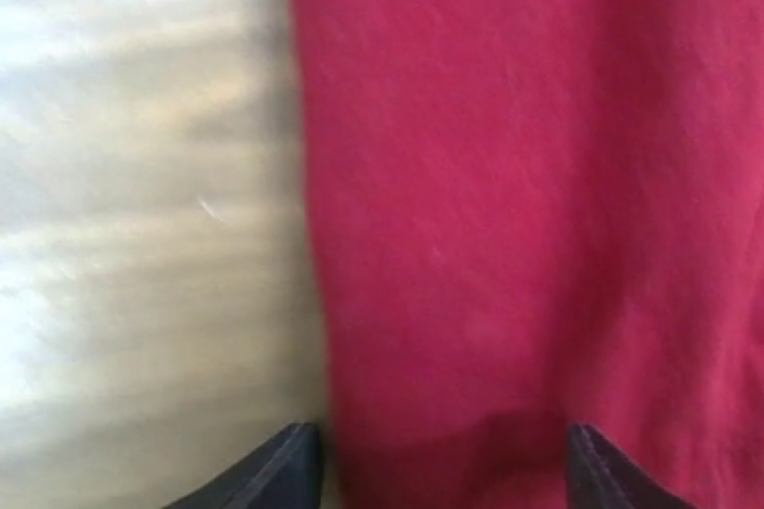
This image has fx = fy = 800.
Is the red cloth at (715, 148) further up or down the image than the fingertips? up
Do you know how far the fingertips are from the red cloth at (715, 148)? approx 7.5 centimetres
